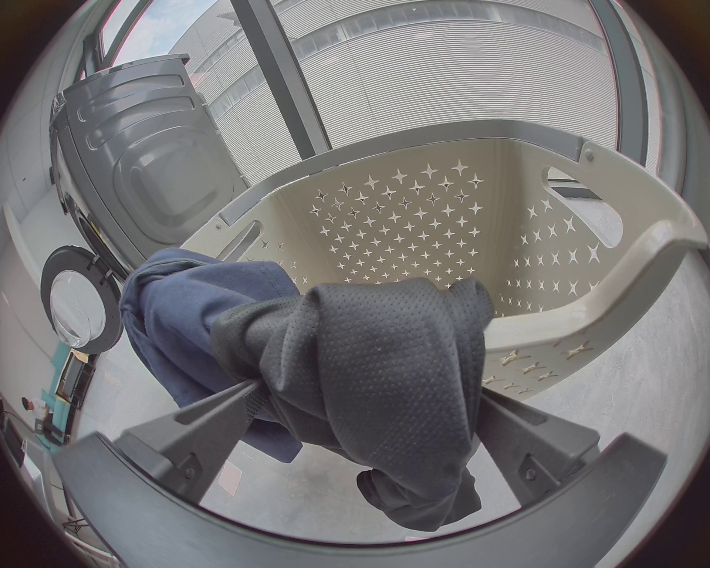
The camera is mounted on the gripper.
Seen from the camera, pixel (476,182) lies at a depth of 0.207 m.
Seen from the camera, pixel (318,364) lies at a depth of 0.060 m.
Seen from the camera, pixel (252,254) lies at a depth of 0.244 m.
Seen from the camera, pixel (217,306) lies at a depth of 0.088 m.
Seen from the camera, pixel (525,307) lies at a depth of 0.202 m.
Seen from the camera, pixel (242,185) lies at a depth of 0.475 m.
